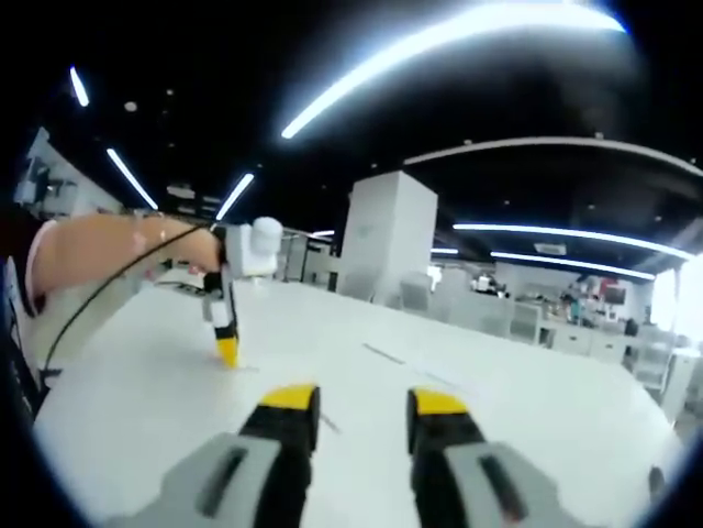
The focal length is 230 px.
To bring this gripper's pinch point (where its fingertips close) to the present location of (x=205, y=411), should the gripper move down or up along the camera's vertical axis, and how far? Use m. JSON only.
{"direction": "down", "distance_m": 0.069}

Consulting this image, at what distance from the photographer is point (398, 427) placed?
0.693ft

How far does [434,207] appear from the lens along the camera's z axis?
3227mm

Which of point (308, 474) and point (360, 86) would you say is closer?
point (308, 474)

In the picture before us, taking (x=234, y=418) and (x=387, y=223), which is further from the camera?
(x=387, y=223)

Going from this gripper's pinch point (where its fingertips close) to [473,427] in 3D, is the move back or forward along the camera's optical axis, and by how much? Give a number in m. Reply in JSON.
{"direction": "back", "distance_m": 0.060}

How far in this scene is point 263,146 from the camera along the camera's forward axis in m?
2.76

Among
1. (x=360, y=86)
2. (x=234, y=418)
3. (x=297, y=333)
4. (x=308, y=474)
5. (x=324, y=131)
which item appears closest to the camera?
(x=308, y=474)

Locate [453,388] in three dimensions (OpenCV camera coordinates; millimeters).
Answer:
(149, 170, 315)

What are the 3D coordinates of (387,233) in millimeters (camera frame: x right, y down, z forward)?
(353, -580, 2794)

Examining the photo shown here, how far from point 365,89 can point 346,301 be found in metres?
2.05

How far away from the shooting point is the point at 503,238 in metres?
4.00

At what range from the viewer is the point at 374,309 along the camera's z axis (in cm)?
106.2

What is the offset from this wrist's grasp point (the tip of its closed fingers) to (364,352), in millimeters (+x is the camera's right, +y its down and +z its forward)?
(0, 89, 324)

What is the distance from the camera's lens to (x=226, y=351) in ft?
0.86

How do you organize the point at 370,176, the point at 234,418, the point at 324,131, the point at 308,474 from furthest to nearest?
1. the point at 370,176
2. the point at 324,131
3. the point at 234,418
4. the point at 308,474

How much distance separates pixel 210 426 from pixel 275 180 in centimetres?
432.8

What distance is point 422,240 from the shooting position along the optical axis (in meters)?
3.09

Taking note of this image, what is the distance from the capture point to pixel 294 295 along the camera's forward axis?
1125mm

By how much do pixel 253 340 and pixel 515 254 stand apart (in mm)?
5199

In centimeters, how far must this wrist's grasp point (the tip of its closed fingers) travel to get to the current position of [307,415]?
5.7

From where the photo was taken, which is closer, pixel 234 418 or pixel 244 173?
pixel 234 418

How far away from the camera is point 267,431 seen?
6.6 cm

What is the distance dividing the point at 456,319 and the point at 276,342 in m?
1.11

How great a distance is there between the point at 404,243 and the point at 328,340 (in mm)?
2538

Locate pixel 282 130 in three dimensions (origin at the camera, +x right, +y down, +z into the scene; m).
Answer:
(-0.831, -1.652, 2.047)

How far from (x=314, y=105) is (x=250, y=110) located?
105.5 cm
